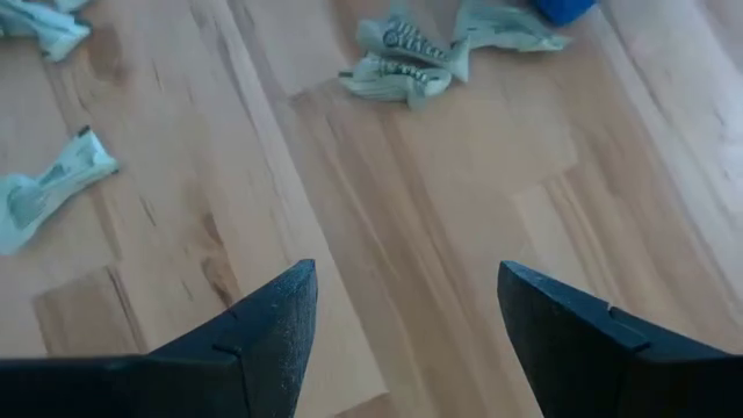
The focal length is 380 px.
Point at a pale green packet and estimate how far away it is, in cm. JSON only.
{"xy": [502, 27], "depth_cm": 18.2}
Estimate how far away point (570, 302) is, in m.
0.077
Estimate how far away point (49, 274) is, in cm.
17.1
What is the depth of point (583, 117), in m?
0.184
